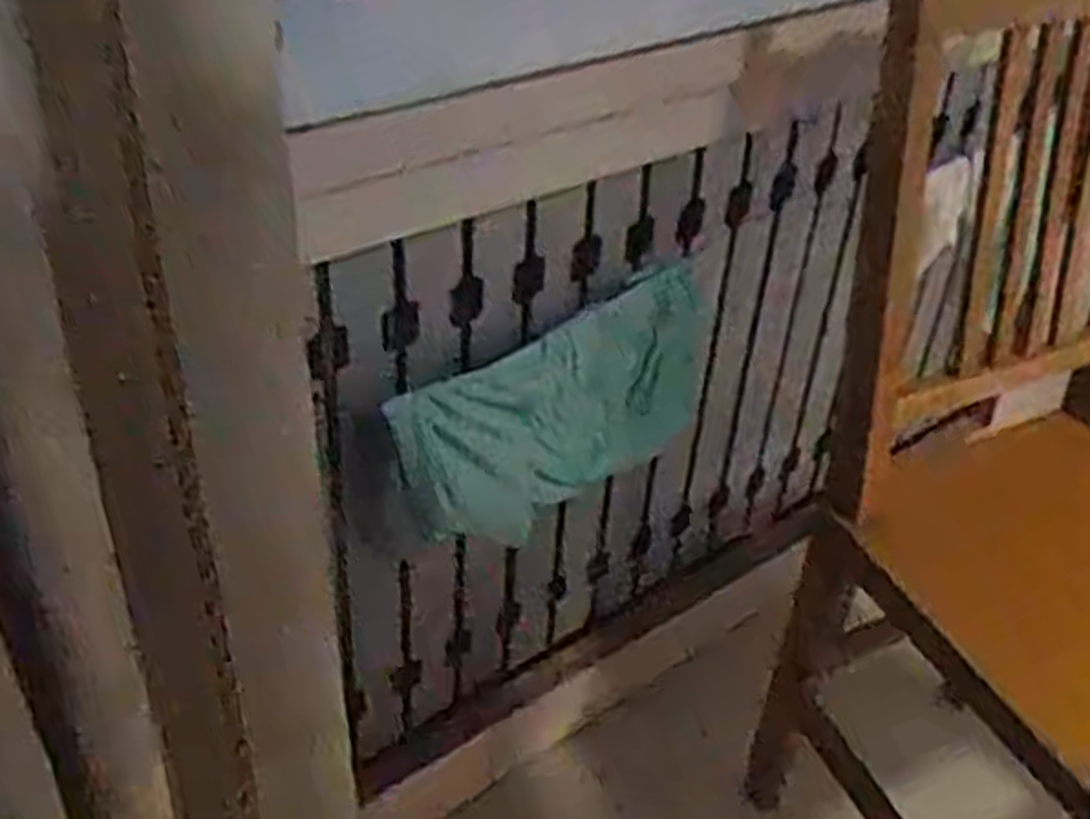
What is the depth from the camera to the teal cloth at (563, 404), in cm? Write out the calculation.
Edges: (401, 475), (707, 319)
Actual span across the line of sight ≈ 29.8 cm
Span in pixels = √((707 - 401)² + (475 - 319)²) = 343 px
Focal length ≈ 1130 px
Distance = focal length × actual span / span in pixels = 1130 × 29.8 / 343 = 98.2 cm
